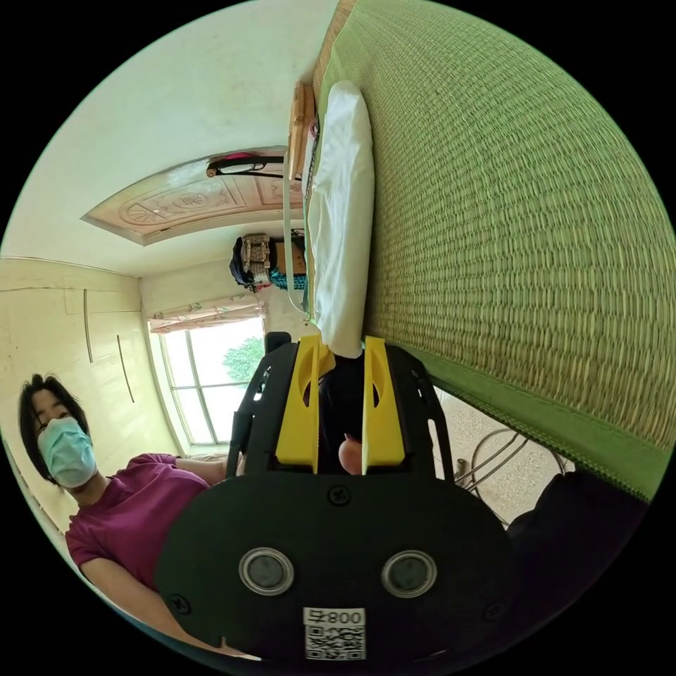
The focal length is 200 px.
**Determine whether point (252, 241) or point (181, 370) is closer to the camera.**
point (252, 241)

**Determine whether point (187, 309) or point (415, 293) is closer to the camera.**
point (415, 293)

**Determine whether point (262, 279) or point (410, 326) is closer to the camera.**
point (410, 326)

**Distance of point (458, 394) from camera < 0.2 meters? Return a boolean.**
True

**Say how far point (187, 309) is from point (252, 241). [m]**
1.59

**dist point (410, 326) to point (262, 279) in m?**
2.34

